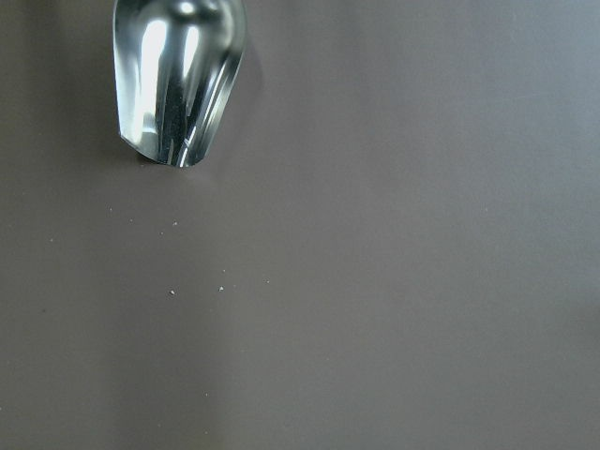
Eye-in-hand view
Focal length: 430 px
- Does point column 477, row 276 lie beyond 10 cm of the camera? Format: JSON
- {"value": true}
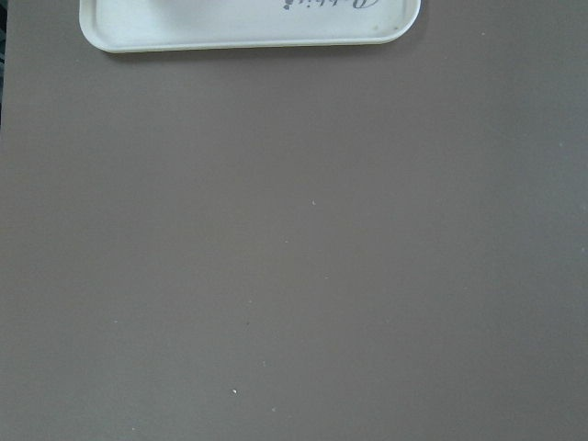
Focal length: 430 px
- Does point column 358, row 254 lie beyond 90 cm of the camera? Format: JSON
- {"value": false}
